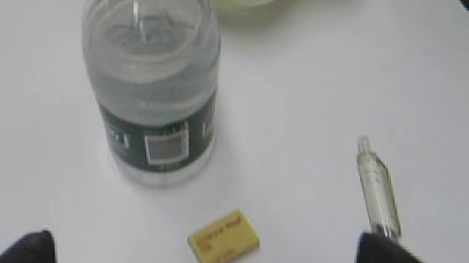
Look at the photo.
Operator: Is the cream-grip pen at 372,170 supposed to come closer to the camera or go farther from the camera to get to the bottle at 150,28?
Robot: Closer.
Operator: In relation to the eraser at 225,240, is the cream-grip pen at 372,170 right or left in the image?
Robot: Right.
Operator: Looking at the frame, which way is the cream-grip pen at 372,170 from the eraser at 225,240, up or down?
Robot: Up.
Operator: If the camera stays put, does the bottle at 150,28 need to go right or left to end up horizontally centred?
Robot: Right.
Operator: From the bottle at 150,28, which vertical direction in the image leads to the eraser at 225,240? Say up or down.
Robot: Down.
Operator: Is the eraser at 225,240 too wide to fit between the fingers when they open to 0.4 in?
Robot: Yes.
